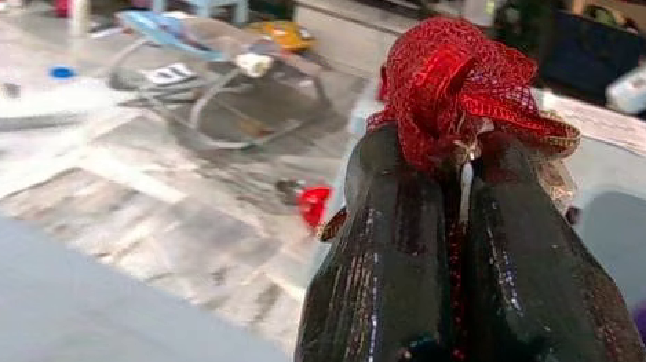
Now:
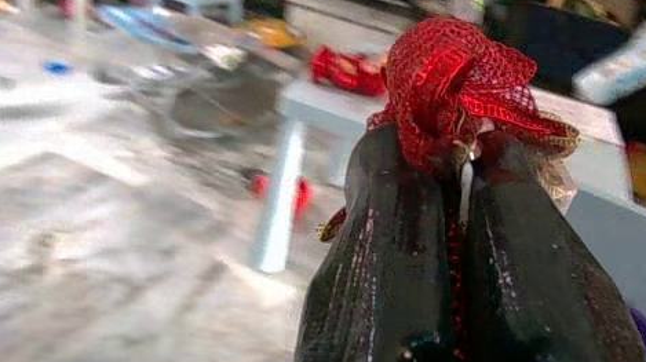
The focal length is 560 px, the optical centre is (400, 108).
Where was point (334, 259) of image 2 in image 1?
on the gripper
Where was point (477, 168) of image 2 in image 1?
on the gripper
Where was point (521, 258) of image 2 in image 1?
on the gripper
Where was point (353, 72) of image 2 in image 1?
hidden
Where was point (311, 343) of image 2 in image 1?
on the gripper
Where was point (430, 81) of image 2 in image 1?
moved
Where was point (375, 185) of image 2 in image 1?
on the gripper
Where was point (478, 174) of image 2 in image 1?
on the gripper
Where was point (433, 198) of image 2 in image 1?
on the gripper
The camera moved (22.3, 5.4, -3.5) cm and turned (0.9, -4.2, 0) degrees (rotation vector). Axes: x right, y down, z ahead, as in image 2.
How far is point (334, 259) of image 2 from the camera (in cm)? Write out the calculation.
Match in image 1: it moves with the camera, so can't triangulate
Depth ~ 6.7 cm
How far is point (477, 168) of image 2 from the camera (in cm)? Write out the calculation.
Match in image 1: it moves with the camera, so can't triangulate
Depth ~ 7.9 cm
